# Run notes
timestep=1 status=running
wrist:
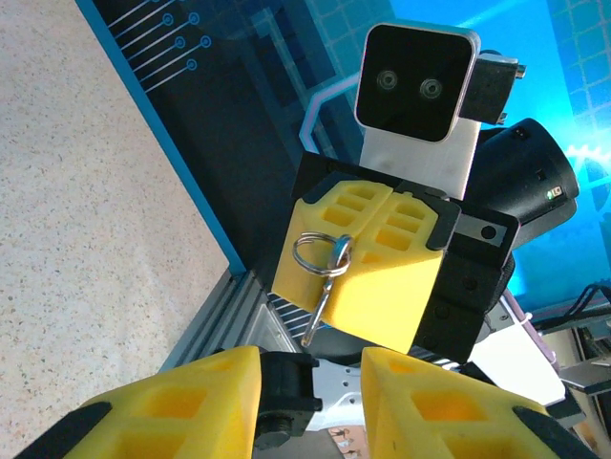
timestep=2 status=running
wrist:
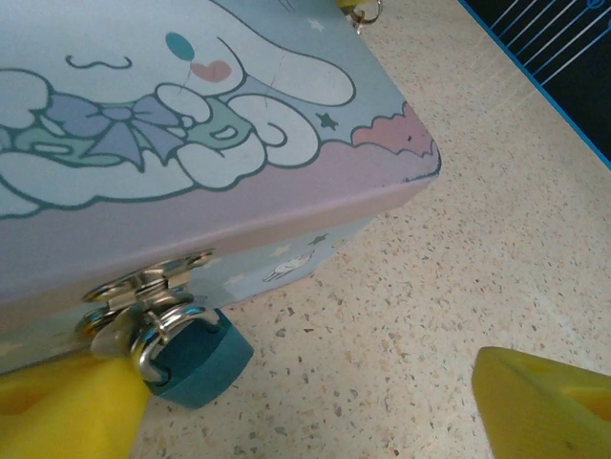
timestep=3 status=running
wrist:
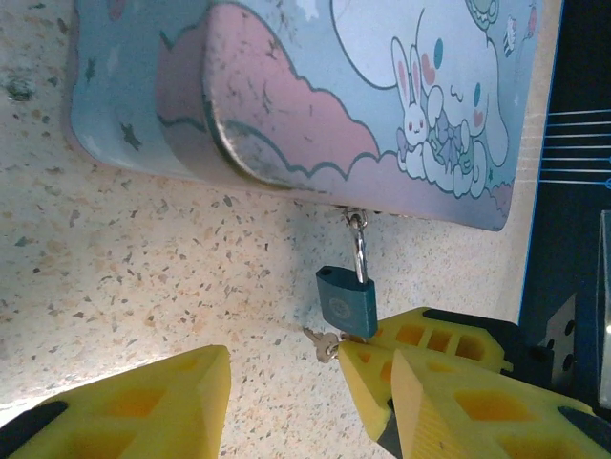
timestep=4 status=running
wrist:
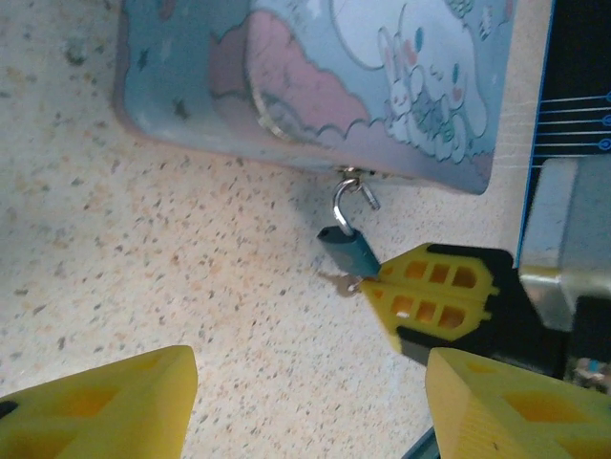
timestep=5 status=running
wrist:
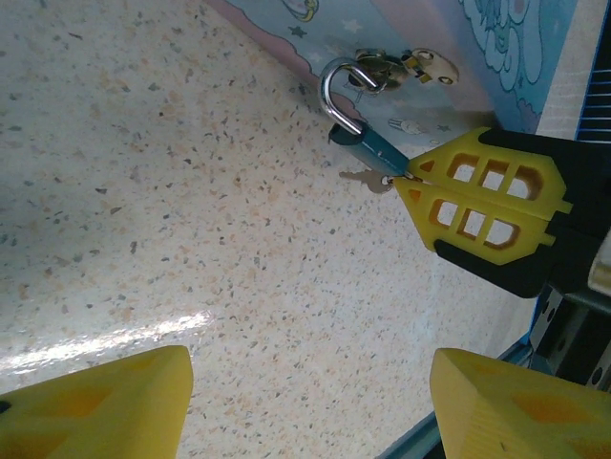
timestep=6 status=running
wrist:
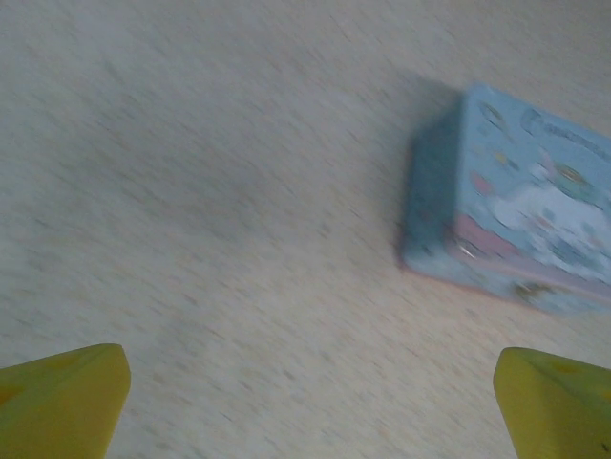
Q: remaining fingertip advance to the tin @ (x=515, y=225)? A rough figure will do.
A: 15 centimeters
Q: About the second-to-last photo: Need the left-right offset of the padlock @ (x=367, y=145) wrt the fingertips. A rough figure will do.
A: 2 centimeters right
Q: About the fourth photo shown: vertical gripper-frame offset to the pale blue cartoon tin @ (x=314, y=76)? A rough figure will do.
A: 6 centimeters up
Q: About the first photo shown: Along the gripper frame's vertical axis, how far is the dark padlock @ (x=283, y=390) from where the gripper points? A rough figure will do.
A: 25 centimeters down
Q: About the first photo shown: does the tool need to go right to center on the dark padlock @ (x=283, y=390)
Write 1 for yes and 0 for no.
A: 0
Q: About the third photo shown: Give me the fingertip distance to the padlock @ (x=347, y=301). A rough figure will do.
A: 5 centimeters
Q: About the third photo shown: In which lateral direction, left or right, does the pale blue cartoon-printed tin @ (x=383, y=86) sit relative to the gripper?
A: Right
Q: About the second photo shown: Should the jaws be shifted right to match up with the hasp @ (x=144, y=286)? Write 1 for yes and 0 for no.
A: 0
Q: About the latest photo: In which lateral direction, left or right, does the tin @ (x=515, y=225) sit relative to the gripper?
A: Right
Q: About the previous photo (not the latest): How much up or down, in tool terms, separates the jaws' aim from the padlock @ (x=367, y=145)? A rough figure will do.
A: 4 centimeters up
